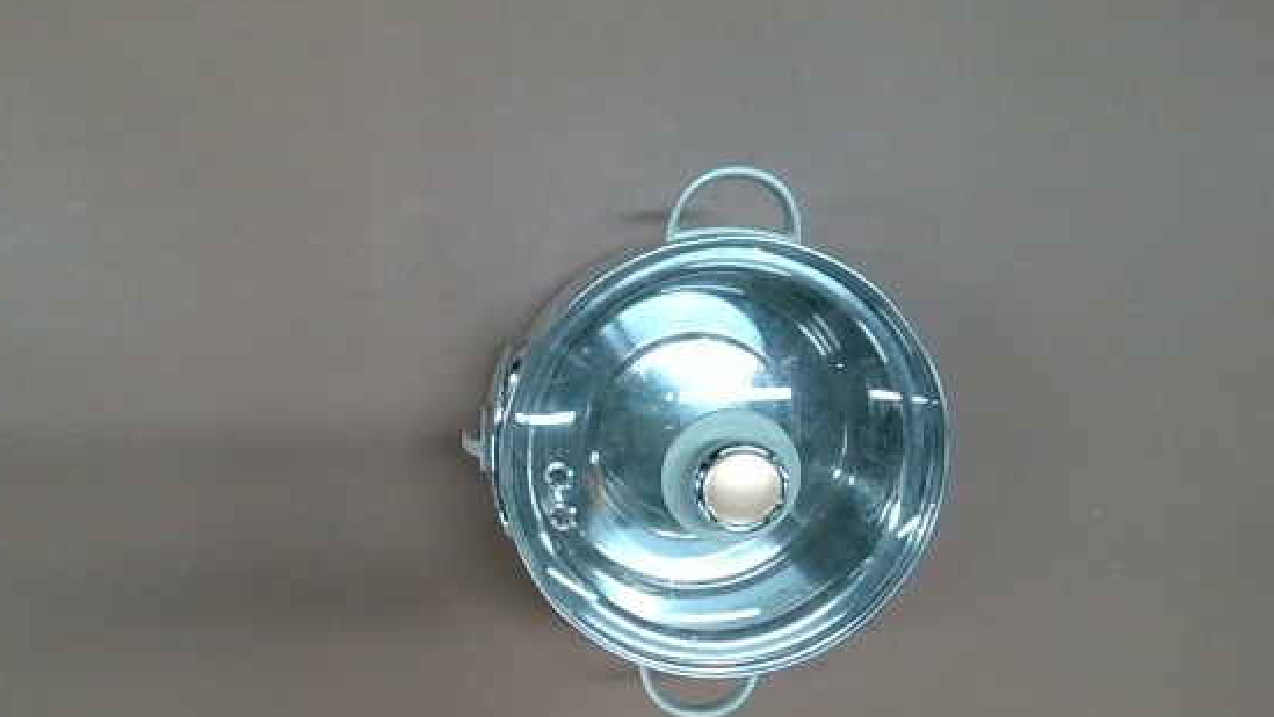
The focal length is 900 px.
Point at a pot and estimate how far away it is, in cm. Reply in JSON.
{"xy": [722, 474], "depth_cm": 43.5}
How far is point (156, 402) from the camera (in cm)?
61.4
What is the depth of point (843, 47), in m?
0.561
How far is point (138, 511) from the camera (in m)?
0.631
